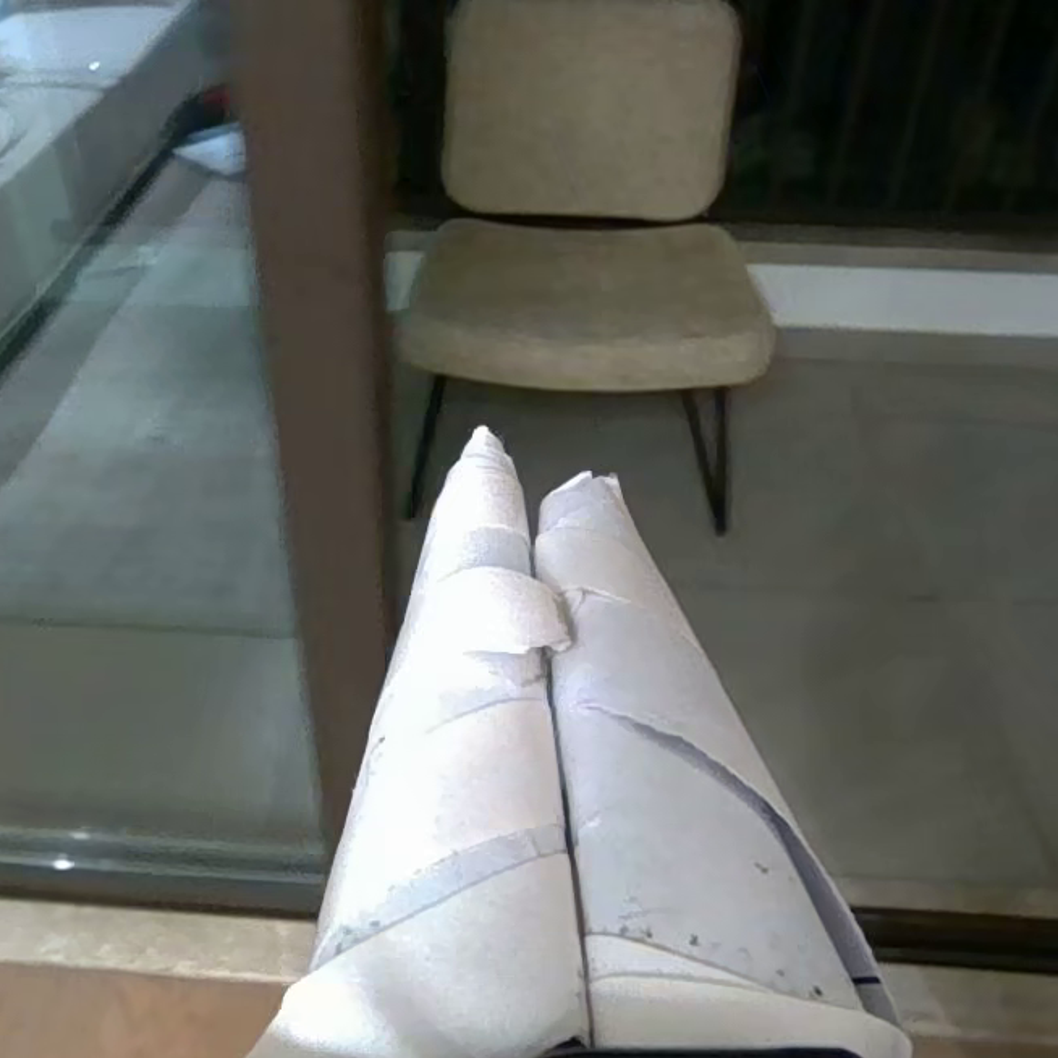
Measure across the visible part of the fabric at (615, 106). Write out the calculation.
Physical size ≈ 53.4 cm
Opposite edges: (446, 99), (731, 112)
Size in the image = √((731 − 446)² + (112 − 99)²) = 285 px
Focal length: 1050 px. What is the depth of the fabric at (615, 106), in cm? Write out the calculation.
Depth = focal length × physical size / size in the image = 1050 × 53.4 / 285 = 196.7 cm
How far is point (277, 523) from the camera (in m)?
0.918
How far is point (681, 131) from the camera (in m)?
1.963
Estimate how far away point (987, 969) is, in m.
1.302
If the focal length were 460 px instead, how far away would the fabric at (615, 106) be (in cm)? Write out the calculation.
Depth = focal length × physical size / size in the image = 460 × 53.4 / 285 = 86.2 cm
